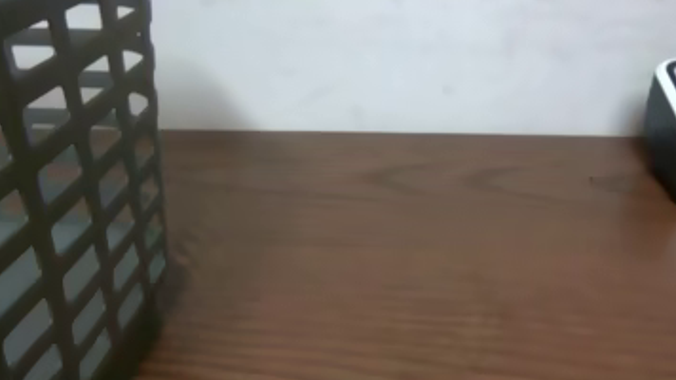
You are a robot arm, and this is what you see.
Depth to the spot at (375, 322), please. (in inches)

14.5 in

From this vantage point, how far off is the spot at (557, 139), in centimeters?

58.3 cm

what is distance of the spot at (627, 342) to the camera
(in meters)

0.339 m

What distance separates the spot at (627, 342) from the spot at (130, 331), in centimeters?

27.4 cm

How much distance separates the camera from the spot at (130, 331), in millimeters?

315 mm

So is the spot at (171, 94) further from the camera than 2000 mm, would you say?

no

